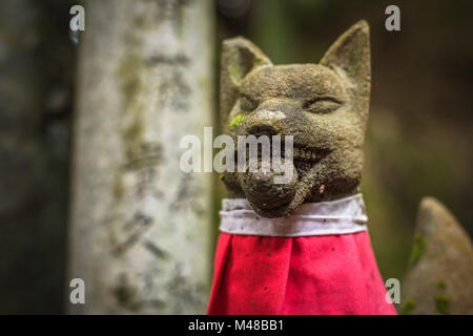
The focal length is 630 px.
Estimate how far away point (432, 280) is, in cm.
72.0
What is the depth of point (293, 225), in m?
0.604
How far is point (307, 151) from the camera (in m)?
0.584
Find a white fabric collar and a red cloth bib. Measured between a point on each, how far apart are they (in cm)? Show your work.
White fabric collar: at (296, 222), depth ≈ 60.3 cm
Red cloth bib: at (297, 275), depth ≈ 60.1 cm
Gap in the image plane ≈ 5.1 cm
Depth gap = 60.3 − 60.1 = 0.2 cm
Distance = √(gap in the image plane² + depth gap²) = √(5.1² + 0.2²) = 5.1 cm
